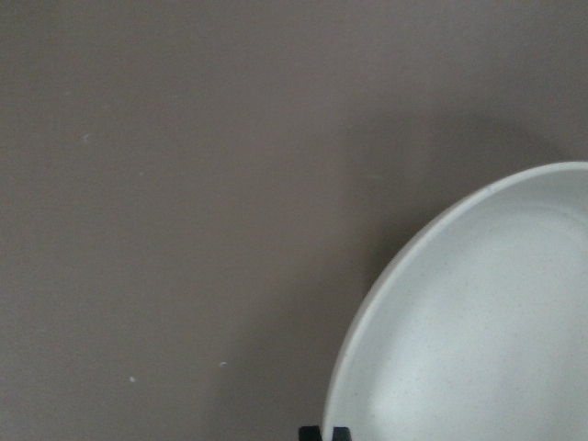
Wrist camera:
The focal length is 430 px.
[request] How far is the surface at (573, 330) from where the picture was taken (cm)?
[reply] The surface at (573, 330) sits about 19.4 cm away.
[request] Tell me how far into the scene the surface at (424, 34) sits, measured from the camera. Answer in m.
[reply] That's 0.228 m.
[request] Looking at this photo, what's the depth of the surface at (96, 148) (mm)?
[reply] The camera is 209 mm from the surface at (96, 148).
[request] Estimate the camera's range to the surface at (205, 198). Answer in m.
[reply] I'd estimate 0.222 m.
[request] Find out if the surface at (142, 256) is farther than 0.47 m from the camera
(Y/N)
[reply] N
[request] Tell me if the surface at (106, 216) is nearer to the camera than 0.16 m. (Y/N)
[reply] N
